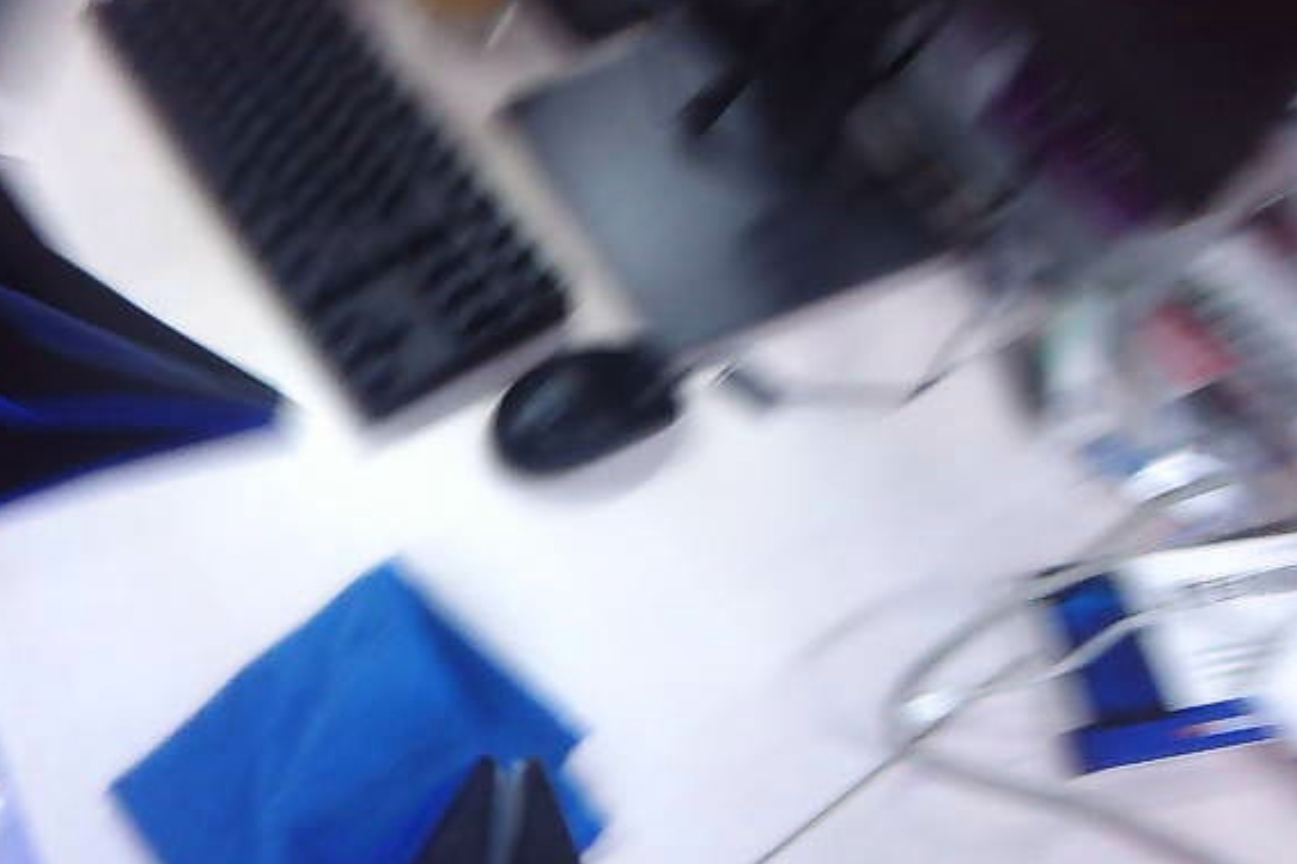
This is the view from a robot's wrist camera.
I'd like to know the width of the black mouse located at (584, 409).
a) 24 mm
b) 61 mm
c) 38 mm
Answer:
b) 61 mm
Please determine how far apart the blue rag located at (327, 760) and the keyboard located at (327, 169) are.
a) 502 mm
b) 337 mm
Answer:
b) 337 mm
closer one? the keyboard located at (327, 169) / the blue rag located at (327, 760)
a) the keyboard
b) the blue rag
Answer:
b) the blue rag
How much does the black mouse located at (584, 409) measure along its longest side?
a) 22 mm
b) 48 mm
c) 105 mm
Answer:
c) 105 mm
